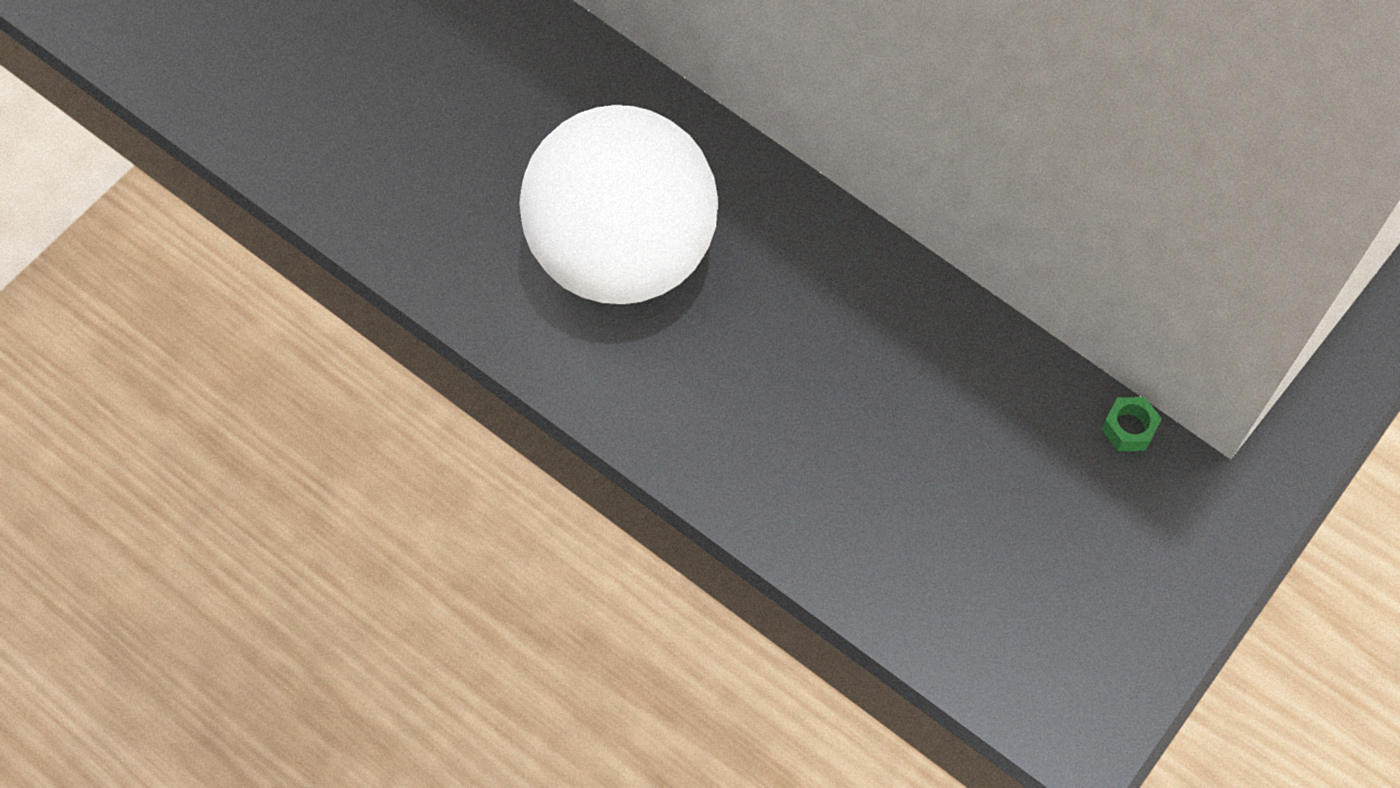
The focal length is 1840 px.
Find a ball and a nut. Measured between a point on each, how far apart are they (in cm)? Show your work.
Ball: at (618, 204), depth ~ 35.1 cm
Nut: at (1140, 412), depth ~ 36.9 cm
Offset across the image ~ 11.2 cm
Depth offset = 36.9 - 35.1 = 1.8 cm
Distance = sqrt(offset across the image**2 + depth offset**2) = sqrt(11.2**2 + 1.8**2) = 11.3 cm
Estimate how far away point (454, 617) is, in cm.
111.1
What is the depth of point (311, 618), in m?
1.112
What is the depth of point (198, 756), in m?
1.078
